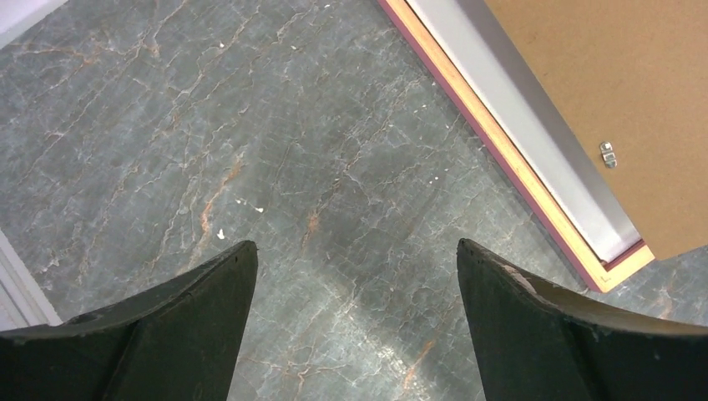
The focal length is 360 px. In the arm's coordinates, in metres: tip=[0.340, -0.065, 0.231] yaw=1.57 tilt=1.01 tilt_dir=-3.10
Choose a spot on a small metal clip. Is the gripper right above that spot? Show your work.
Small metal clip: pixel (605, 146)
Going straight down, the gripper lands at: (371, 246)
Gap right in the picture ≈ 0.201 m
Gap up in the picture ≈ 0.081 m
Picture right, in the arm's axes = (cos(yaw), sin(yaw)) = (cos(1.57), sin(1.57)) = (0.001, 1.000)
Picture up, in the arm's axes = (-sin(yaw), cos(yaw)) = (-1.000, 0.001)
Move = gap right × picture right + gap up × picture up = 0.201 × (0.001, 1.000) + 0.081 × (-1.000, 0.001) = (-0.081, 0.201) m
New position = tip + move = (0.340, -0.065) + (-0.081, 0.201) = (0.259, 0.136) m
Distance to move = √((-0.081)² + 0.201²) = 0.217 m
Lined up (within 0.02 m)? 0.217 ≥ 0.02, so no
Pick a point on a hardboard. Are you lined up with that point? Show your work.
Hardboard: pixel (613, 53)
Going straight down, the gripper lands at: (371, 246)
Gap right in the picture ≈ 0.191 m
Gap up in the picture ≈ 0.144 m
Picture right, in the arm's axes = (cos(yaw), sin(yaw)) = (cos(1.57), sin(1.57)) = (0.001, 1.000)
Picture up, in the arm's axes = (-sin(yaw), cos(yaw)) = (-1.000, 0.001)
Move = gap right × picture right + gap up × picture up = 0.191 × (0.001, 1.000) + 0.144 × (-1.000, 0.001) = (-0.144, 0.191) m
New position = tip + move = (0.340, -0.065) + (-0.144, 0.191) = (0.196, 0.126) m
Distance to move = √((-0.144)² + 0.191²) = 0.239 m
Lined up (within 0.02 m)? 0.239 ≥ 0.02, so no
